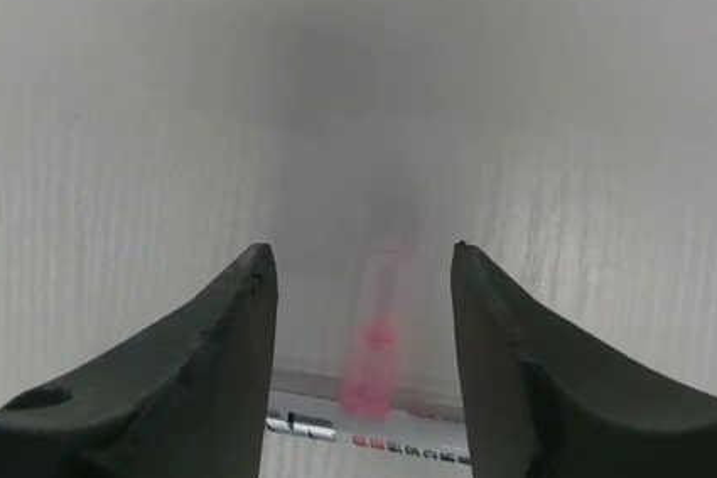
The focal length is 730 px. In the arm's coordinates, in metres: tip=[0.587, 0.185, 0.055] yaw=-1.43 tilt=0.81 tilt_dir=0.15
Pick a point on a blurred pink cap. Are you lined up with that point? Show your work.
Blurred pink cap: pixel (373, 340)
Spot straight below the gripper: (369, 234)
Offset right in the image ≈ 0.000 m
Offset up in the image ≈ -0.027 m
Image right, in the arm's axes = (cos(yaw), sin(yaw)) = (cos(-1.43), sin(-1.43)) = (0.140, -0.990)
Image up, in the arm's axes = (-sin(yaw), cos(yaw)) = (0.990, 0.140)
Move = offset right × image right + offset up × image up = 0.000 × (0.140, -0.990) + (-0.027) × (0.990, 0.140) = (-0.027, -0.004) m
New position = tip + move = (0.587, 0.185) + (-0.027, -0.004) = (0.560, 0.181) m
Distance to move = √((-0.027)² + (-0.004)²) = 0.027 m
Lined up (within 0.02 m)? 0.027 ≥ 0.02, so no
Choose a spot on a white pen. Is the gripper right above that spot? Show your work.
White pen: pixel (365, 433)
Spot straight below the gripper: (369, 234)
Offset right in the image ≈ -0.002 m
Offset up in the image ≈ -0.051 m
Image right, in the arm's axes = (cos(yaw), sin(yaw)) = (cos(-1.43), sin(-1.43)) = (0.140, -0.990)
Image up, in the arm's axes = (-sin(yaw), cos(yaw)) = (0.990, 0.140)
Move = offset right × image right + offset up × image up = -0.002 × (0.140, -0.990) + (-0.051) × (0.990, 0.140) = (-0.051, -0.005) m
New position = tip + move = (0.587, 0.185) + (-0.051, -0.005) = (0.536, 0.180) m
Distance to move = √((-0.051)² + (-0.005)²) = 0.051 m
Lined up (within 0.02 m)? 0.051 ≥ 0.02, so no
